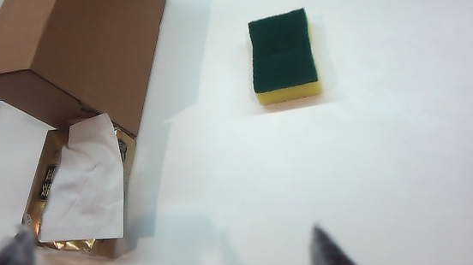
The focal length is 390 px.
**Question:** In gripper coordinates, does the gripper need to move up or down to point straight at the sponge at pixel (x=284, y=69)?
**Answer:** down

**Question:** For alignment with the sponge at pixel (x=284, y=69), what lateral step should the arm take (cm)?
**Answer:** right: 8.4 cm

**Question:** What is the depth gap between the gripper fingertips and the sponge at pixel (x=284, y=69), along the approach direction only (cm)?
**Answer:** 30.8 cm

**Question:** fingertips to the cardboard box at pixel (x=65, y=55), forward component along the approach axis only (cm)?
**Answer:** 28.5 cm

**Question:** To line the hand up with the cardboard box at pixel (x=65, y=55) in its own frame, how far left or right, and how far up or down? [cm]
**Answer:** left: 14.4 cm, down: 10.3 cm

